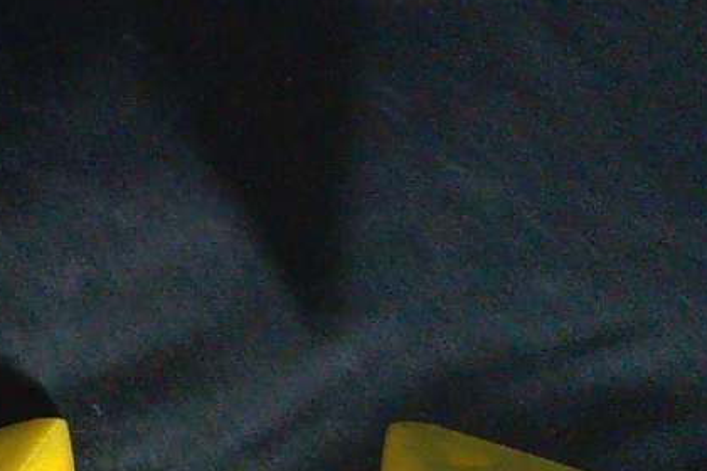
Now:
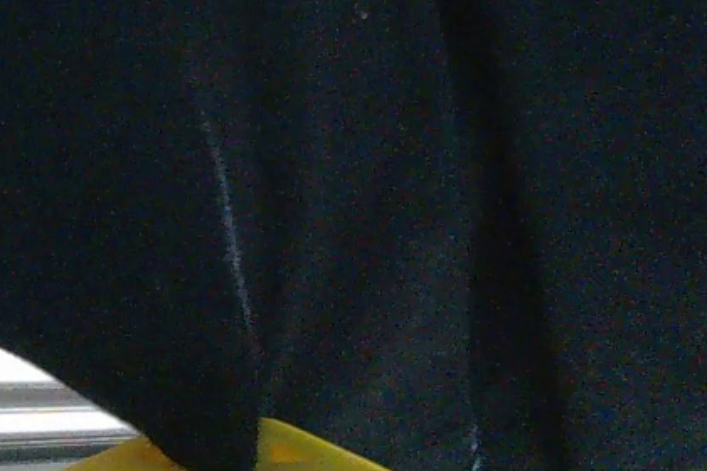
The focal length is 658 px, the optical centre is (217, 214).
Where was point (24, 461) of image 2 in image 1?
out of view
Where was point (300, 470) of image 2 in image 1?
on the gripper
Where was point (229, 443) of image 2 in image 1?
on the gripper
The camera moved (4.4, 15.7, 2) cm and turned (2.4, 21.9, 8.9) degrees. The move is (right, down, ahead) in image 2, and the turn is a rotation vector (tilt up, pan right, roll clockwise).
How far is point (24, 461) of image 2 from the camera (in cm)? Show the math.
Match in image 1: out of view, so can't triangulate
Depth by eye ≈ 16.3 cm
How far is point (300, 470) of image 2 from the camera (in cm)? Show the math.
Match in image 1: it moves with the camera, so can't triangulate
Depth by eye ≈ 7.4 cm
